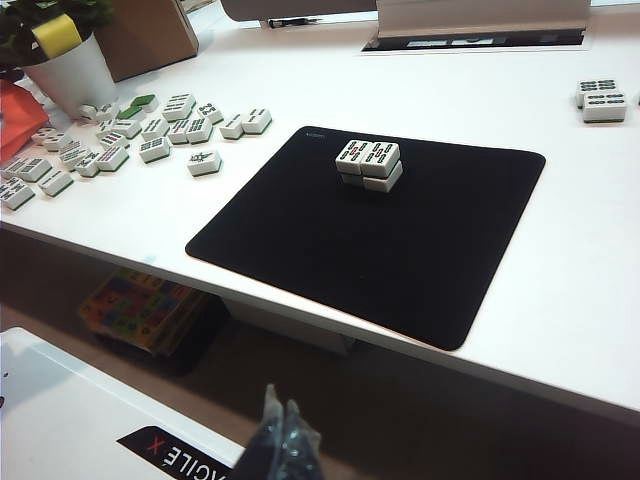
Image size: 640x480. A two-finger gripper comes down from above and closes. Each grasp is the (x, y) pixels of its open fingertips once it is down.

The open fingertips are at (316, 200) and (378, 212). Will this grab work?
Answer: No

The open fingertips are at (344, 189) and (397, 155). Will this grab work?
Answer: Yes

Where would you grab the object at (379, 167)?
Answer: [[335, 176], [398, 182]]

